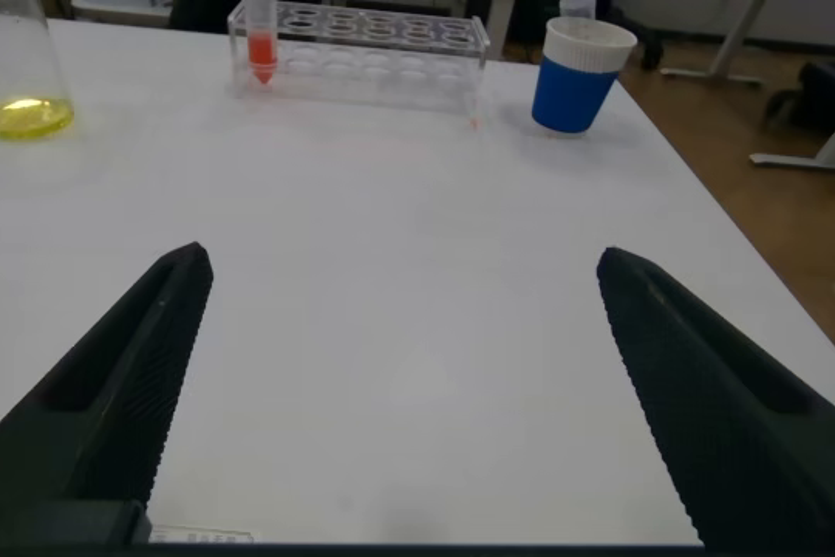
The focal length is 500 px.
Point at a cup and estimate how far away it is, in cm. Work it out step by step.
Pixel: (589, 45)
Endpoints: (541, 69), (612, 82)
Apparent size = sqrt((612 - 541)^2 + (82 - 69)^2) = 72 px
Physical size ≈ 6.3 cm
Depth = focal length * physical size / apparent size = 500 * 6.3 / 72 = 43.8 cm
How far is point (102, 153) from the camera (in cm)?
40.5
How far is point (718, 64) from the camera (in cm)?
264.4
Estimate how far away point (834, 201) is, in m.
1.874
